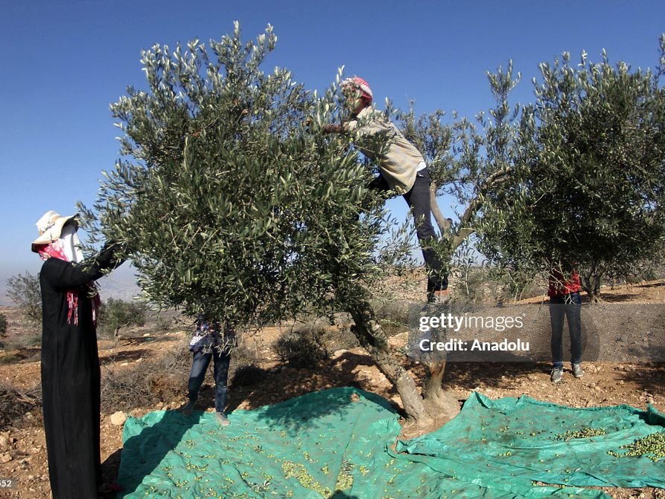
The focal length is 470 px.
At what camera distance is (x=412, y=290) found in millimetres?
6032

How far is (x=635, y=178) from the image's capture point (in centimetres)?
632

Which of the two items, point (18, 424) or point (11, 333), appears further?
point (11, 333)

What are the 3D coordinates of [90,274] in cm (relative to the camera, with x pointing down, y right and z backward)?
(25, -245, -480)

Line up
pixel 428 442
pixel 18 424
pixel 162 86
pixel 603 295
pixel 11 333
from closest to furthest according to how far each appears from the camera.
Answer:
pixel 162 86 < pixel 428 442 < pixel 18 424 < pixel 603 295 < pixel 11 333

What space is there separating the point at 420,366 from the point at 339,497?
5.89 m

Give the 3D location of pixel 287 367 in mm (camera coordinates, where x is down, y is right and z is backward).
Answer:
(2870, -1090, -11465)

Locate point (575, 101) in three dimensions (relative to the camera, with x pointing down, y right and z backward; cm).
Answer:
(-211, 346, -671)

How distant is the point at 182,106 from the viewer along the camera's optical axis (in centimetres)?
517

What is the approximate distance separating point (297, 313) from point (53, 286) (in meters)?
2.58

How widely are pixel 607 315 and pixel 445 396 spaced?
967 centimetres

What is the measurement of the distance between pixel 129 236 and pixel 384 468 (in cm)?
431

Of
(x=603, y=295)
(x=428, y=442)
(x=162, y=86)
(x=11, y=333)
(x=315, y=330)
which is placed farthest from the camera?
(x=11, y=333)

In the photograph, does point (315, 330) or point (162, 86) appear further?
point (315, 330)

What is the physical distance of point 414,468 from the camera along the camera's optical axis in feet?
20.0

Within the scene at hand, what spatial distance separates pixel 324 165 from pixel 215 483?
4111mm

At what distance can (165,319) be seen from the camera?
30.9 m

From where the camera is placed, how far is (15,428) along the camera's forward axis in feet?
26.8

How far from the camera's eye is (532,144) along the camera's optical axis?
6831 mm

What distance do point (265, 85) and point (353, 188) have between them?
171cm

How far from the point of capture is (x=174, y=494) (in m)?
5.53

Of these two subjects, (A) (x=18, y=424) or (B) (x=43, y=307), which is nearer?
(B) (x=43, y=307)

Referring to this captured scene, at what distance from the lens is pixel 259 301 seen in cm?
524
